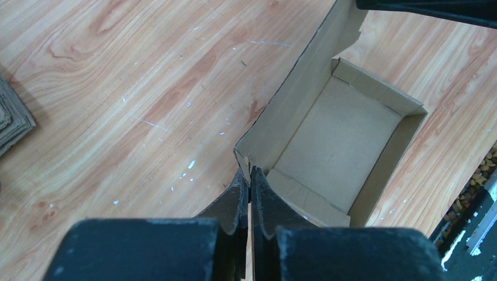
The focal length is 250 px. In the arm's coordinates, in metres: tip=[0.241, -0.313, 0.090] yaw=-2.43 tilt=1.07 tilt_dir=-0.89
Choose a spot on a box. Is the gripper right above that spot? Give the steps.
Box: pixel (328, 137)
Going straight down, the gripper lands at: (244, 177)
Gap right in the image ≈ 0.077 m
Gap up in the image ≈ 0.038 m
Image right, in the arm's axes = (cos(yaw), sin(yaw)) = (cos(-2.43), sin(-2.43)) = (-0.757, -0.653)
Image up, in the arm's axes = (-sin(yaw), cos(yaw)) = (0.653, -0.757)
Move = gap right · image right + gap up · image up = 0.077 · (-0.757, -0.653) + 0.038 · (0.653, -0.757) = (-0.033, -0.079) m
New position = tip + move = (0.241, -0.313) + (-0.033, -0.079) = (0.208, -0.392) m
Distance to move = √((-0.033)² + (-0.079)²) = 0.086 m
Lined up (within 0.02 m)? 0.086 ≥ 0.02, so no
